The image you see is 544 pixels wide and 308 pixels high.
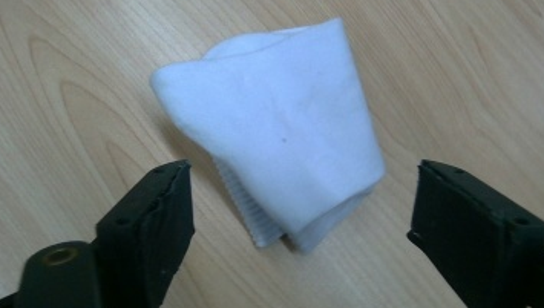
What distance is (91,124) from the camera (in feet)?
0.549

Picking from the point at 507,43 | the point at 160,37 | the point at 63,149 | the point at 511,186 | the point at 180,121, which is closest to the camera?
the point at 180,121

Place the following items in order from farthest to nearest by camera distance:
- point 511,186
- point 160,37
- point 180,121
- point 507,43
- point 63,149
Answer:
point 507,43 → point 511,186 → point 160,37 → point 63,149 → point 180,121

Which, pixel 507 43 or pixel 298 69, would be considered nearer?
pixel 298 69

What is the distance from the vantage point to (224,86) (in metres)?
0.148

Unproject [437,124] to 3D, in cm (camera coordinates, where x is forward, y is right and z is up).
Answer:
(20.5, 10.2, 1.8)

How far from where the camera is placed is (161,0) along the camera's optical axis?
0.620ft

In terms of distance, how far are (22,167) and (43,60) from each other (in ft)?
0.182

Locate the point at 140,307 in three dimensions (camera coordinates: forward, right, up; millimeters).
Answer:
(69, -28, -32)

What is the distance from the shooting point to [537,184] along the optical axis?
8.24 inches

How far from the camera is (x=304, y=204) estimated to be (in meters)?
0.139

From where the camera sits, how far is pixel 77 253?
6.6cm

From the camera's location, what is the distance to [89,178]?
0.531ft

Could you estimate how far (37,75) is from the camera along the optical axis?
0.550 ft

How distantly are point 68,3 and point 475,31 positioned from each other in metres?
0.252

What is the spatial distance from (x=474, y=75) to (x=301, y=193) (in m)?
0.159

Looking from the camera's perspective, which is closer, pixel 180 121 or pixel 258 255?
pixel 180 121

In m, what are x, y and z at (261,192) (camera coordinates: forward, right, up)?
(0.139, -0.004, -0.016)

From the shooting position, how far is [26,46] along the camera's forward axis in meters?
0.170

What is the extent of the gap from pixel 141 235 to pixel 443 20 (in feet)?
0.773

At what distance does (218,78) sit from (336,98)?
0.186ft

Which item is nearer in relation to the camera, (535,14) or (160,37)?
(160,37)

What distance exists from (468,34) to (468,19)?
0.012m
